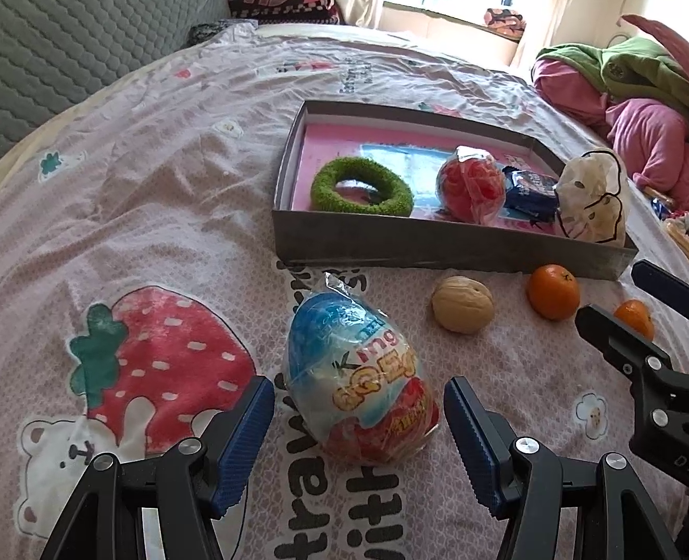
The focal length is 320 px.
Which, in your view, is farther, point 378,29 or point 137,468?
point 378,29

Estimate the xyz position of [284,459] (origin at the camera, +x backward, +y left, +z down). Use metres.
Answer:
(-0.118, 0.026, 0.074)

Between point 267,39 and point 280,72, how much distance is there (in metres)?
0.44

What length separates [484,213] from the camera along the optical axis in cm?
20.0

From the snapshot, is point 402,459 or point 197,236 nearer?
point 402,459

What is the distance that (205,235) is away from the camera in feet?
0.66

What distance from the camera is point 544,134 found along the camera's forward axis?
46.5 cm

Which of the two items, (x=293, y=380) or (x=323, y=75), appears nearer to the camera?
(x=293, y=380)

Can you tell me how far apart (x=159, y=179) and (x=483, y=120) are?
0.48 m

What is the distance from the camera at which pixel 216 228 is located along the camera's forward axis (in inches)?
8.21

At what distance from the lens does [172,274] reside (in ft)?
0.55

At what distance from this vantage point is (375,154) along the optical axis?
0.30 m

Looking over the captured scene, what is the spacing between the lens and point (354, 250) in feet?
0.62

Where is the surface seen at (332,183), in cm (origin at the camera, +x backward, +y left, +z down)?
(-22.1, 0.9, -6.8)

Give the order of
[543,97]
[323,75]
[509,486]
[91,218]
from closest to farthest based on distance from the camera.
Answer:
[509,486]
[91,218]
[323,75]
[543,97]

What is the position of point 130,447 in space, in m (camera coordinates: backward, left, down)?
(-0.109, 0.101, 0.075)

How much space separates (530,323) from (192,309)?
0.633 feet

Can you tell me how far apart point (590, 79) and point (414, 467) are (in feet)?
3.69

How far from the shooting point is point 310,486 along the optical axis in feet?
0.37

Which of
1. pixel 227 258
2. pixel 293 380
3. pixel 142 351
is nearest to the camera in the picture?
pixel 293 380

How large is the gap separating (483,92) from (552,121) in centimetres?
16.9

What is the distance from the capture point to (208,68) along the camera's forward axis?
18.71 inches

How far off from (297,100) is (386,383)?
406 millimetres
